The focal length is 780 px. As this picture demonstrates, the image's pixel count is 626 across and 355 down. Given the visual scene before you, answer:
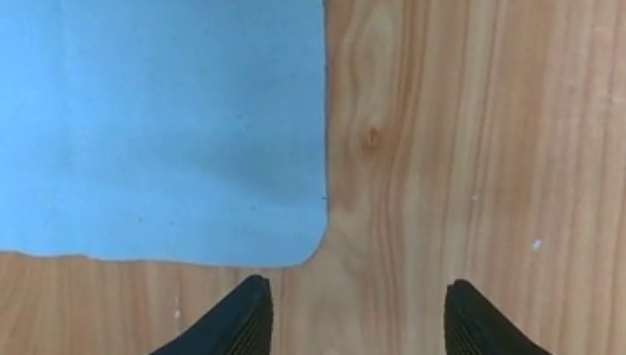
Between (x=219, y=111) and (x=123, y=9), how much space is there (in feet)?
0.089

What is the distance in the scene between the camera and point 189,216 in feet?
0.567

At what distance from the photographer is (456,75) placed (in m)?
0.152

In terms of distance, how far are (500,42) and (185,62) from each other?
0.062 meters

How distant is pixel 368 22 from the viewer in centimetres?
15.0

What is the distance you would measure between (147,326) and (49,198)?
3.8 centimetres

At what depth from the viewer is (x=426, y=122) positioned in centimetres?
15.6

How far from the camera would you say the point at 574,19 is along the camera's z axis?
0.472 feet

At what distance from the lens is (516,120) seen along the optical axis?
153 millimetres

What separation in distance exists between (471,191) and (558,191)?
18 millimetres

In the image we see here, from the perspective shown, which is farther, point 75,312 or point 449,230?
point 75,312

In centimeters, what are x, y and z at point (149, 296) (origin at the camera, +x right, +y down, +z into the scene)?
(-3.8, 2.7, 18.3)

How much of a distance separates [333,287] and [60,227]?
0.063 meters

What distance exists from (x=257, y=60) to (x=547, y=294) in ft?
0.260

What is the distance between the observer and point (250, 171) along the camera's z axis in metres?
0.166

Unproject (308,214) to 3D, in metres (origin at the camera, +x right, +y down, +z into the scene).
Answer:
(-0.001, 0.008, 0.168)

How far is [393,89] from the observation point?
155 mm

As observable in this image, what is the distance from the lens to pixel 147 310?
0.607 feet

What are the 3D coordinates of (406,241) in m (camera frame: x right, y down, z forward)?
(0.020, 0.014, 0.167)

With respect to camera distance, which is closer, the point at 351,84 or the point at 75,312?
the point at 351,84
